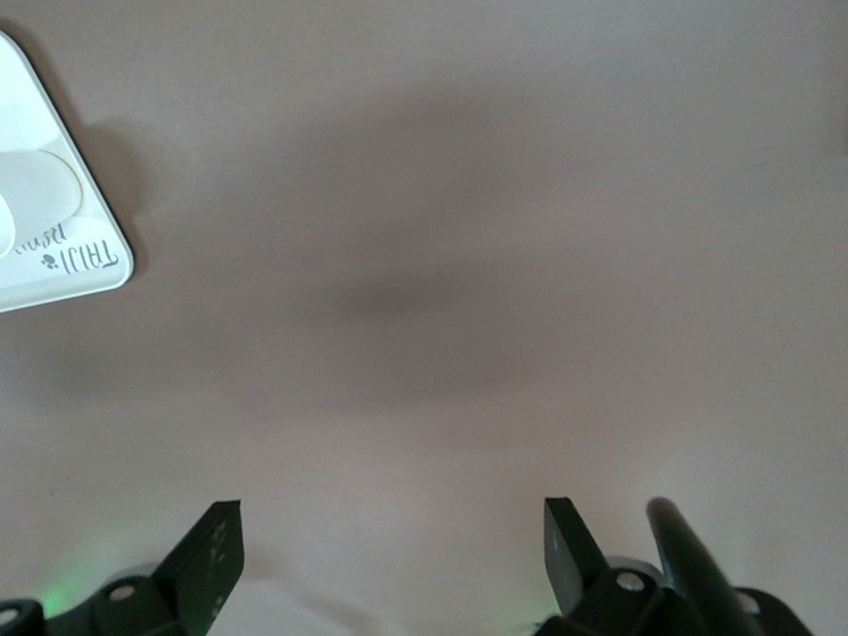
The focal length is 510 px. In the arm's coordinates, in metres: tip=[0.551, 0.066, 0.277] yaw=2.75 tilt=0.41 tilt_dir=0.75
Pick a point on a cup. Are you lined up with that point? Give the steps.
Cup: at (40, 188)
Spot straight below the gripper: (473, 231)
Offset right in the picture ≈ -0.342 m
Offset up in the picture ≈ 0.033 m
Picture right, in the arm's axes = (cos(yaw), sin(yaw)) = (cos(2.75), sin(2.75)) = (-0.924, 0.382)
Picture up, in the arm's axes = (-sin(yaw), cos(yaw)) = (-0.382, -0.924)
Move = offset right × picture right + offset up × picture up = -0.342 × (-0.924, 0.382) + 0.033 × (-0.382, -0.924) = (0.303, -0.161) m
New position = tip + move = (0.551, 0.066) + (0.303, -0.161) = (0.854, -0.095) m
Distance to move = √(0.303² + (-0.161)²) = 0.343 m
Lined up (within 0.02 m)? 0.343 ≥ 0.02, so no
